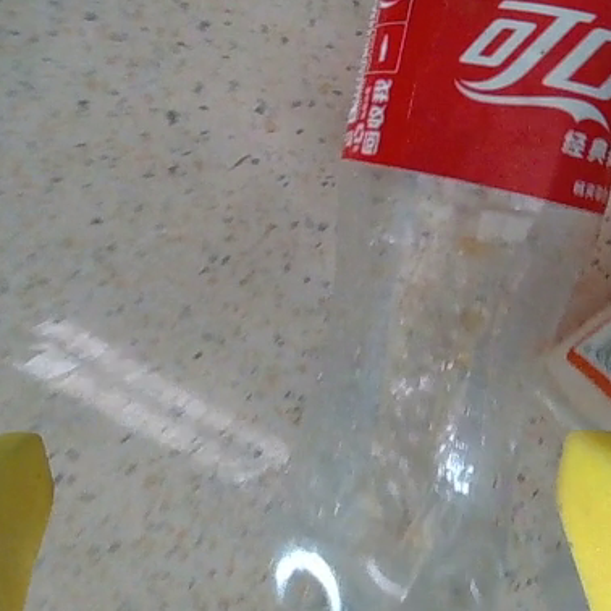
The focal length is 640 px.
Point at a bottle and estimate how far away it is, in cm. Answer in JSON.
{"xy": [511, 21], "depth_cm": 12.8}
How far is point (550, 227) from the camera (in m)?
0.13
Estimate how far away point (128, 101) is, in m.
0.19
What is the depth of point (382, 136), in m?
0.14
